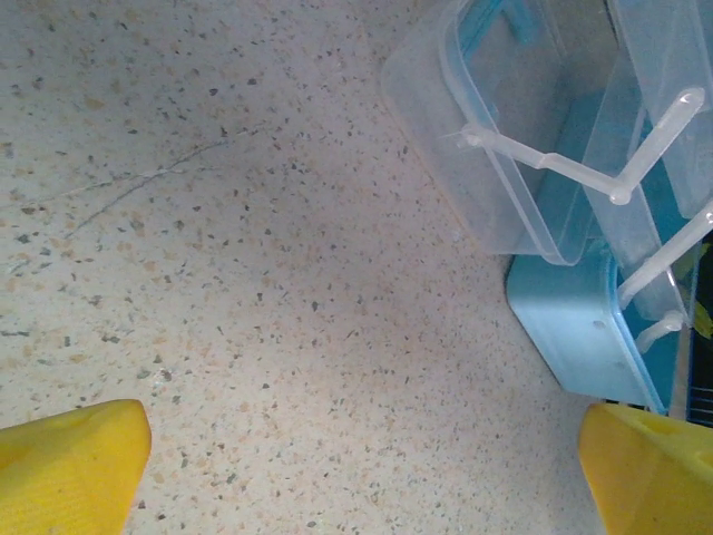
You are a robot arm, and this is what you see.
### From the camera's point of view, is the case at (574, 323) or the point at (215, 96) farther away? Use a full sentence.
In this photo, of the point at (215, 96) and the case at (574, 323), the more distant one is the case at (574, 323).

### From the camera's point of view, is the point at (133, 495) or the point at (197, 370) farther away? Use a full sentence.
In this photo, of the point at (197, 370) and the point at (133, 495), the more distant one is the point at (197, 370).

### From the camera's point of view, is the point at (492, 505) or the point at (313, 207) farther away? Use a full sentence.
In this photo, of the point at (313, 207) and the point at (492, 505), the more distant one is the point at (492, 505).

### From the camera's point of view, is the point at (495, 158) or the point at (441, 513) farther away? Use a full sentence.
In this photo, of the point at (441, 513) and the point at (495, 158), the more distant one is the point at (441, 513).

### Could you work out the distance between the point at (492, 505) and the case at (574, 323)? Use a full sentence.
The estimated distance from the case at (574, 323) to the point at (492, 505) is 0.129 m.

